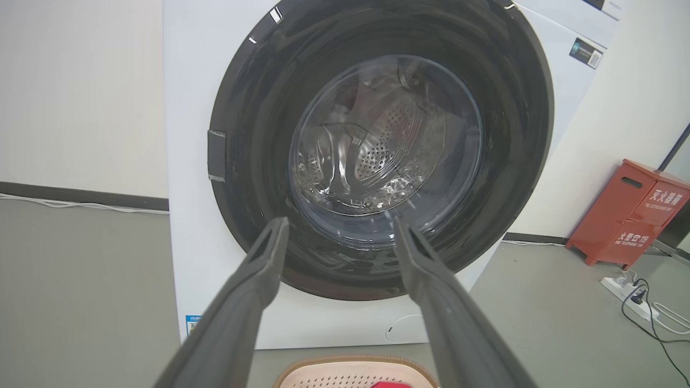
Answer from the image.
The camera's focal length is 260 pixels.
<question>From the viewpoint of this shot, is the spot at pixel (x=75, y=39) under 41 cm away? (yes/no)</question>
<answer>no</answer>
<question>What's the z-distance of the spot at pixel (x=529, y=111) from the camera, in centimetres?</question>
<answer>38 cm</answer>
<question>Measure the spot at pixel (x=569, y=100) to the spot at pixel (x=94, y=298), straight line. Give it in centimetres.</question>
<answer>107 cm</answer>
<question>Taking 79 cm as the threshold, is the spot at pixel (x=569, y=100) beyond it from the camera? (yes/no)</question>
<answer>no</answer>
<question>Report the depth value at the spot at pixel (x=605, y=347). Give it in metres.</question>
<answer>0.89 m</answer>
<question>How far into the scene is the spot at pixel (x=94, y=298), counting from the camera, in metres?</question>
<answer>0.62 m</answer>
